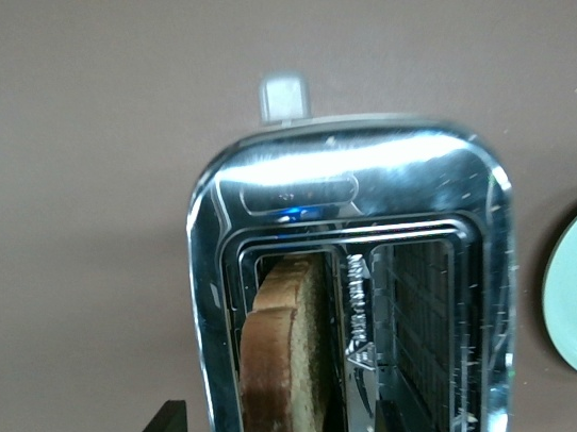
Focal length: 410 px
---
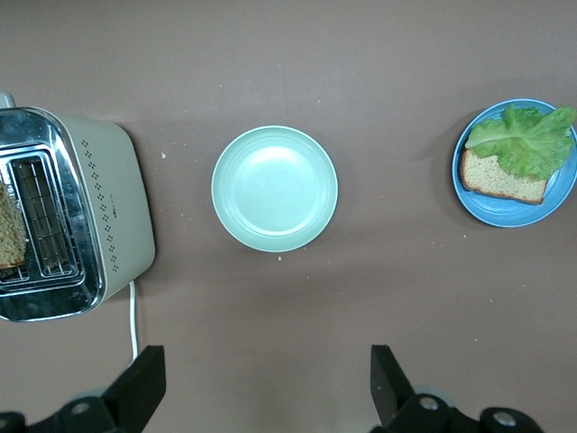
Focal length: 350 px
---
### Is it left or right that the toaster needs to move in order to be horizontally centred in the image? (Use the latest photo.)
right

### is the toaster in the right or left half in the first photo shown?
right

